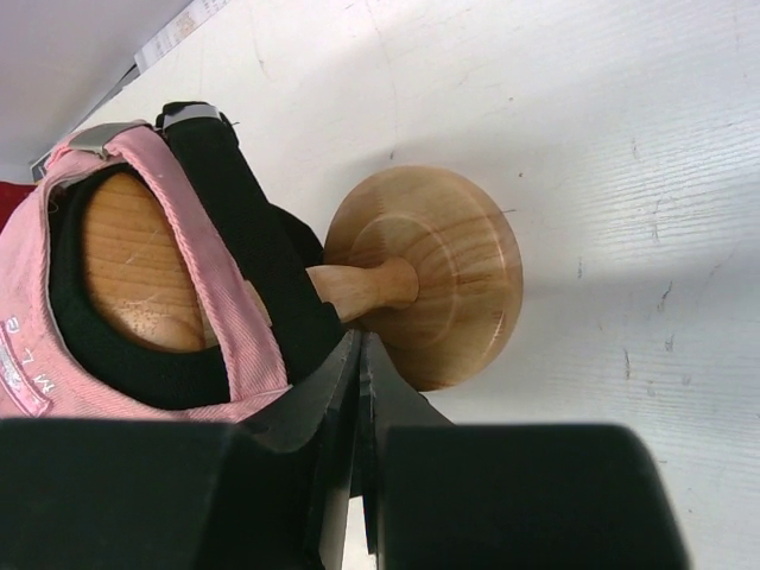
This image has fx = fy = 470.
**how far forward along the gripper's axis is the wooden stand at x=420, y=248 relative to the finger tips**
13.3 cm

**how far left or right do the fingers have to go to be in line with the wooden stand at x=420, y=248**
right by 3.2 cm

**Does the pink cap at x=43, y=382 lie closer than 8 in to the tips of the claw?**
yes

